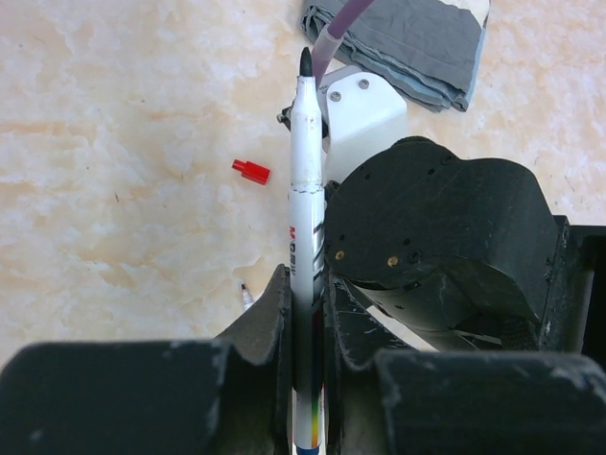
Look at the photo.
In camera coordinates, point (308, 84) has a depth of 9.3 cm.
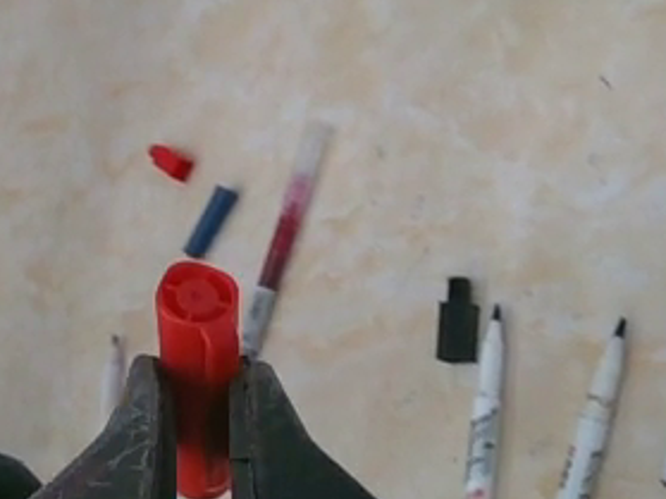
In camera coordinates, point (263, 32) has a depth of 51.2 cm.
